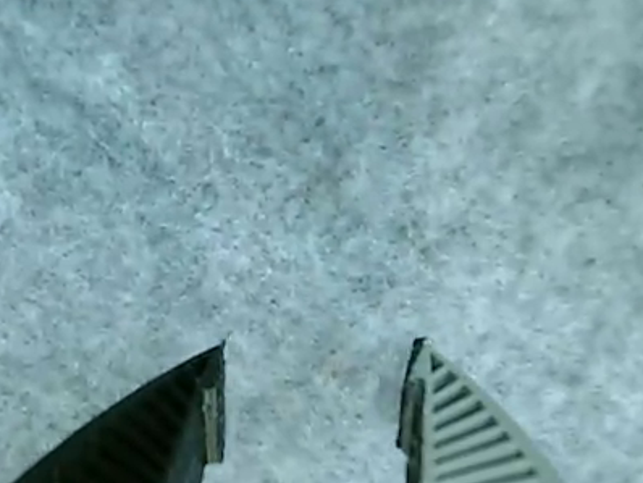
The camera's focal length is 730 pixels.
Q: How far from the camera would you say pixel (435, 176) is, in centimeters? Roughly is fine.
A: Roughly 13 cm
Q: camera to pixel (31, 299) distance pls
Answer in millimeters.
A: Roughly 133 mm
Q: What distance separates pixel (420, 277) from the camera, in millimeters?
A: Roughly 135 mm
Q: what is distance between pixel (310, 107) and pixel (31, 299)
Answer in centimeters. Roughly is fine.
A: Roughly 6 cm
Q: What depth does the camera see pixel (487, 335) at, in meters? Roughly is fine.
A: Roughly 0.14 m
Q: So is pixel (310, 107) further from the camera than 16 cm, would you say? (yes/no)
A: No
